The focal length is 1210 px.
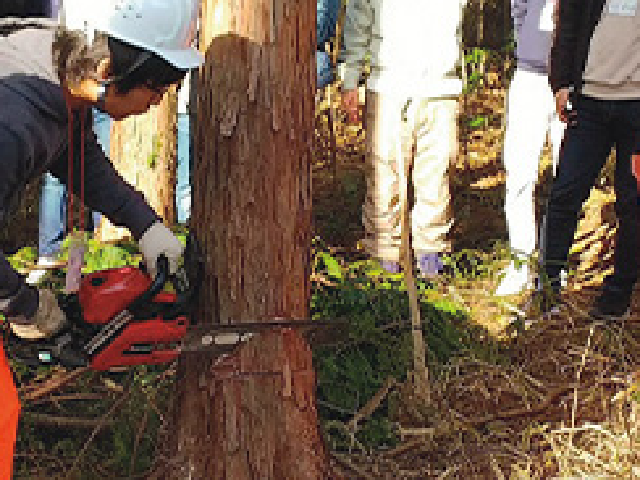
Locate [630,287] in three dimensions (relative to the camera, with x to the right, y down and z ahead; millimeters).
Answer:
(1514, 226, 5931)

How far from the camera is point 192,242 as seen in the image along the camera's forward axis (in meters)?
3.52

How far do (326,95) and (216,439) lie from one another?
710cm

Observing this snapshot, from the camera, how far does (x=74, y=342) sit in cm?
338

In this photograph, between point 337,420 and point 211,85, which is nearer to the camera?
point 211,85

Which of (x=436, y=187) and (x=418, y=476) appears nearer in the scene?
(x=418, y=476)

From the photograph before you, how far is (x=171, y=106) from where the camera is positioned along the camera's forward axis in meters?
6.98

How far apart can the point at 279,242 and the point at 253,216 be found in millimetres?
112

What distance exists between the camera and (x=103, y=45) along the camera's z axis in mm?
3064

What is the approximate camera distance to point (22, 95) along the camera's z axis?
10.0 feet

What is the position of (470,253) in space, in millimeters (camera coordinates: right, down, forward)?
(864, 71, 6965)

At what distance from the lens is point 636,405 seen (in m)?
4.72

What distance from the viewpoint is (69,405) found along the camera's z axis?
4.74 m

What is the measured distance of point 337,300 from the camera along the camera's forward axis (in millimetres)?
5353

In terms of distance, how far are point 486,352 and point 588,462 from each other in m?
1.16

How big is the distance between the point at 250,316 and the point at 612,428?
5.79ft

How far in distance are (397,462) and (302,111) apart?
4.84 ft

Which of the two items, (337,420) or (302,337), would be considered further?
(337,420)

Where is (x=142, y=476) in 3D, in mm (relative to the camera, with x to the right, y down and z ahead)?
(-582, 772, 4045)

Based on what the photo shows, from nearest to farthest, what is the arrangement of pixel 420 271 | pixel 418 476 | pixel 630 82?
pixel 418 476
pixel 630 82
pixel 420 271

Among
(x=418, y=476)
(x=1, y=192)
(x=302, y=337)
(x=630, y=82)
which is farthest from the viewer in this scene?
(x=630, y=82)

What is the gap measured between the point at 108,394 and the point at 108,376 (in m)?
0.15

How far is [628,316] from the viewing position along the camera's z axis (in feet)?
19.7
